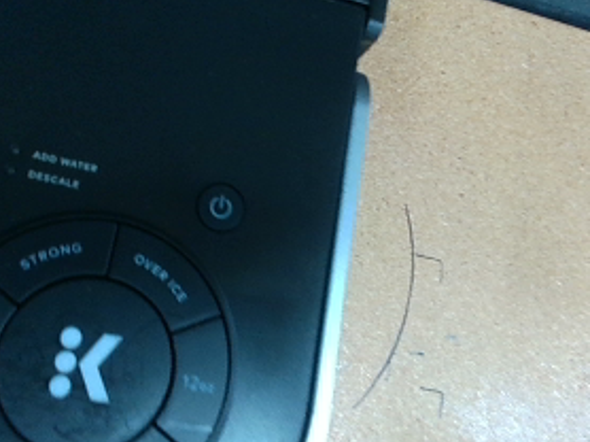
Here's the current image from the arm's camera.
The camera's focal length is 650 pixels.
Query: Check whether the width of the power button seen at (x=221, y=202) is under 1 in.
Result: Yes.
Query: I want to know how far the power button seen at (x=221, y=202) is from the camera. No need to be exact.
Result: 16 cm.
